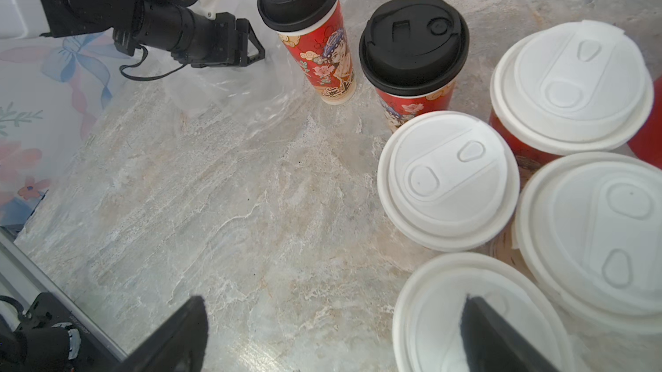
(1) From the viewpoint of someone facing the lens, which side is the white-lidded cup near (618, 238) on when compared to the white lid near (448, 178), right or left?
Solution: left
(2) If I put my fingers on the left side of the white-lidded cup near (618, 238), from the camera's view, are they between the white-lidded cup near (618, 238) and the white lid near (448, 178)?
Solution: yes
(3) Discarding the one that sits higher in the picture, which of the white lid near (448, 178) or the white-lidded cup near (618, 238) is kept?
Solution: the white-lidded cup
